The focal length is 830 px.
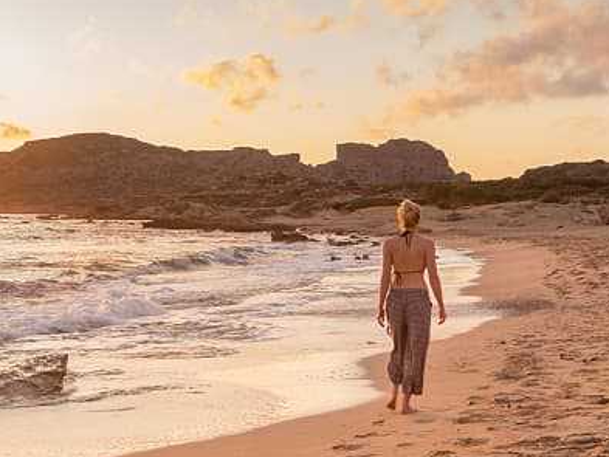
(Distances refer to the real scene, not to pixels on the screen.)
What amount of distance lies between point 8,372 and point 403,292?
5.63 meters

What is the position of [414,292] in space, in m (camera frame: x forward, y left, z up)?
(9.07, -1.13, -0.67)

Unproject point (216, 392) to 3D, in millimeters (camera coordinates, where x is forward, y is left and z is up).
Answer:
(10268, 1101, -2048)

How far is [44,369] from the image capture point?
10.9 meters

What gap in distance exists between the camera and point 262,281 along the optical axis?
29.7 m

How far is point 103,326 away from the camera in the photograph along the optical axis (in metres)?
17.7

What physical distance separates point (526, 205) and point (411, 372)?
70487mm

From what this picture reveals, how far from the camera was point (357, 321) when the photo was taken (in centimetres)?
1770

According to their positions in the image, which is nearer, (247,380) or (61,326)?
(247,380)

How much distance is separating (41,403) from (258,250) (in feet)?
128

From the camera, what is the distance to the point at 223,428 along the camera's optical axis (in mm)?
8375

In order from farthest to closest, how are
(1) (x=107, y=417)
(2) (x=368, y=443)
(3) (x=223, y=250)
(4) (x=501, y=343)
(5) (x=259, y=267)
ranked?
1. (3) (x=223, y=250)
2. (5) (x=259, y=267)
3. (4) (x=501, y=343)
4. (1) (x=107, y=417)
5. (2) (x=368, y=443)

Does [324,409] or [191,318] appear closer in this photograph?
[324,409]

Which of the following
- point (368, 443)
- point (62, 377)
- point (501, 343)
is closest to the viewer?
point (368, 443)

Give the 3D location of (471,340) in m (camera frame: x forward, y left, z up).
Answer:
(14.27, -2.68, -1.84)

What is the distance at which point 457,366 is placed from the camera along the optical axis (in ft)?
38.3

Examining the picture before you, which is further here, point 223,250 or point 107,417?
point 223,250

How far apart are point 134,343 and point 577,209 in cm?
6272

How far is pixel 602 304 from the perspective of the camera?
57.9ft

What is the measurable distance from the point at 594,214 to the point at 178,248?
3357 cm

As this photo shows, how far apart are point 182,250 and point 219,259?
7504 mm

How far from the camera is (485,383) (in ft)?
33.1

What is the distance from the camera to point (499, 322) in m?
16.5
